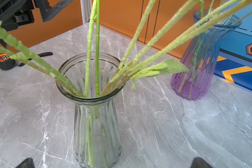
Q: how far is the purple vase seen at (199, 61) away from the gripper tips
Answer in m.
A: I'd put it at 0.400 meters.
